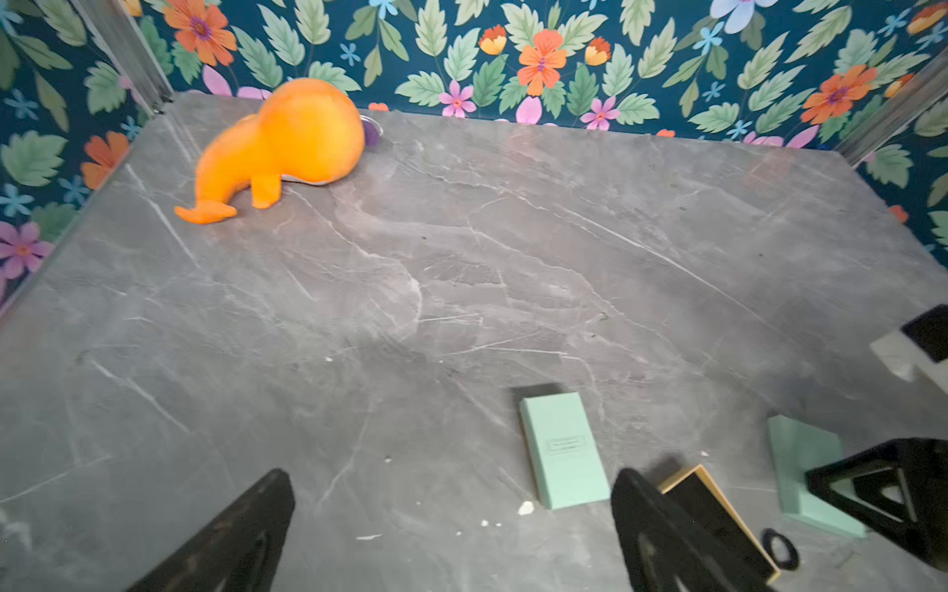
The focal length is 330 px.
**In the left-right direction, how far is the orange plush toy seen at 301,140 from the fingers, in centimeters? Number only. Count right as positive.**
-17.3

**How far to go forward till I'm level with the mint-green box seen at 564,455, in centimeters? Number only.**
12.2

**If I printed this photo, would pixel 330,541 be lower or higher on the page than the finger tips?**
lower

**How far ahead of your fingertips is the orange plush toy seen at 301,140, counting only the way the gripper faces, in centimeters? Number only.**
34.0

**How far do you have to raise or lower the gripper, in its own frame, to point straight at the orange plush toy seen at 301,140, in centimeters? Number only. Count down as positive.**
-6.6

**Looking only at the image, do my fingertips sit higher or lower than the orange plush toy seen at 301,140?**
lower

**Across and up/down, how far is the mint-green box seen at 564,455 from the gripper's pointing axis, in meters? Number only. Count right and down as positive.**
0.085, 0.138

